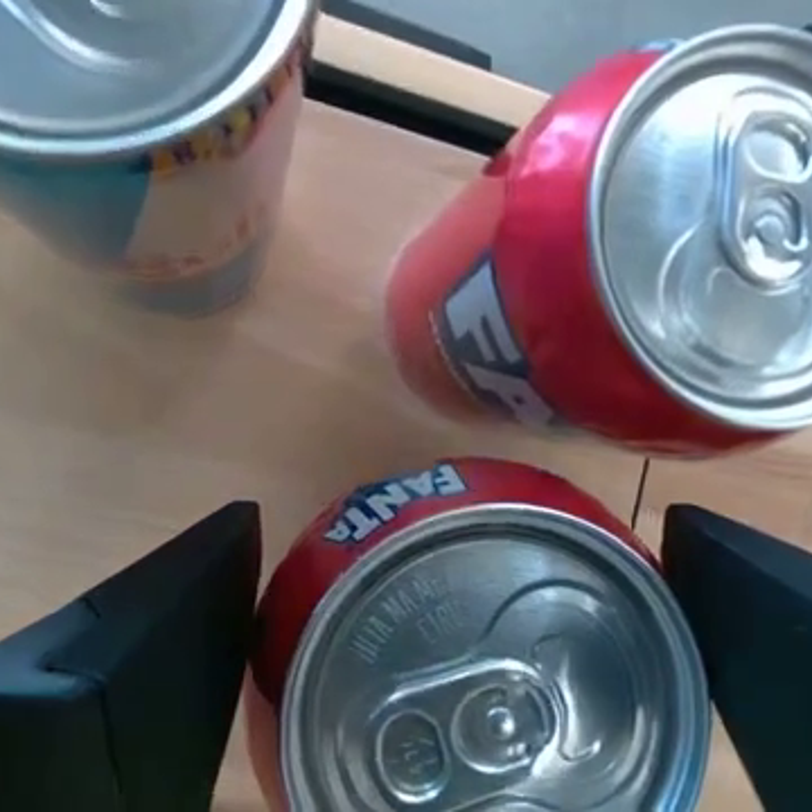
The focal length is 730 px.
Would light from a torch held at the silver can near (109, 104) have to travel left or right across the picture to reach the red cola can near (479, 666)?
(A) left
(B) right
B
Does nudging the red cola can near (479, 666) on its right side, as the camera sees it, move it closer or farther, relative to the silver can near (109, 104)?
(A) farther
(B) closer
B
